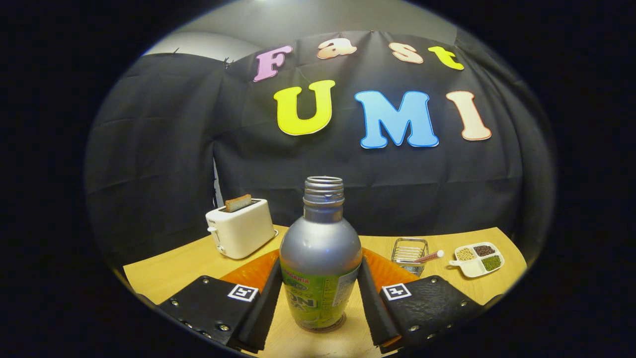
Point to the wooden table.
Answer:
(184, 266)

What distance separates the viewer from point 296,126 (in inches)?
26.26

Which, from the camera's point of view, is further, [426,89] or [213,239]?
[426,89]

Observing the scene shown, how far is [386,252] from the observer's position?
40.8 centimetres

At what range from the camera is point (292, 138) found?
0.682m

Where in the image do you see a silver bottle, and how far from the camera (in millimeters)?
[320, 248], 93 millimeters

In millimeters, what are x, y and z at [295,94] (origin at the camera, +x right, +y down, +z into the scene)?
(-123, -494, 649)

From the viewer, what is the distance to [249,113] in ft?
2.484

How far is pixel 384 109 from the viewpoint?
21.27 inches

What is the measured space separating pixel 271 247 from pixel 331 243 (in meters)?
0.454

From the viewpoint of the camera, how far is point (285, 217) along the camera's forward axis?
74.8cm

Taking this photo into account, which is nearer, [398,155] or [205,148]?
[398,155]

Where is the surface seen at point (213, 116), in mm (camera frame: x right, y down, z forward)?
(-747, -546, 845)

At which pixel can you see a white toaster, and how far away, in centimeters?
(242, 232), 41.8 centimeters

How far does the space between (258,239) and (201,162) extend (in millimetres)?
737

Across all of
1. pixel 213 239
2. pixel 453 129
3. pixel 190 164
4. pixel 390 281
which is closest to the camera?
pixel 390 281

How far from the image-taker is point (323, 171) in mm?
657

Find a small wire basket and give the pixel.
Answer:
[408, 251]

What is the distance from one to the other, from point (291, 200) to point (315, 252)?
0.646m

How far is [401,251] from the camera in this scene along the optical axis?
1.121 ft

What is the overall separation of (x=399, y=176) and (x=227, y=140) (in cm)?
94.7
